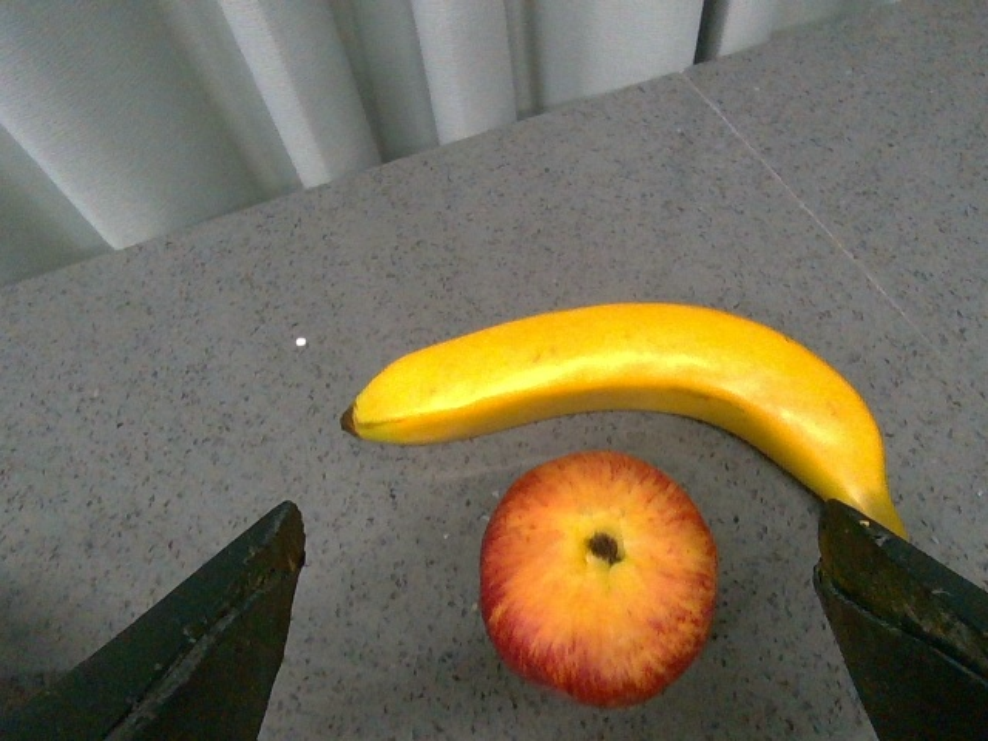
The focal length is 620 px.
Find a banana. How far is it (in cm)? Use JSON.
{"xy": [721, 369], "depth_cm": 20.7}
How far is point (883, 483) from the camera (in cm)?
19.2
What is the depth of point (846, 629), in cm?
9.0
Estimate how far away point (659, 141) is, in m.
0.321
